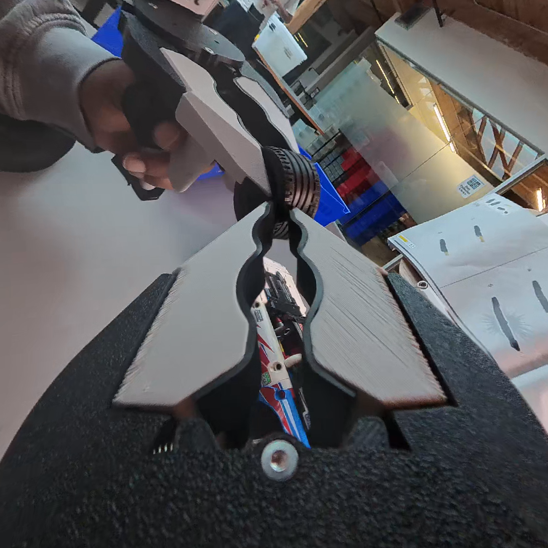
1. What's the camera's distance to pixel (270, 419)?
0.284 m
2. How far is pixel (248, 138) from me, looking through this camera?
0.155 m
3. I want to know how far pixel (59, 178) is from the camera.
0.297 m
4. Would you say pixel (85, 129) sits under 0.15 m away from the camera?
nope
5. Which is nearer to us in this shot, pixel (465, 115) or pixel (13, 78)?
pixel (13, 78)
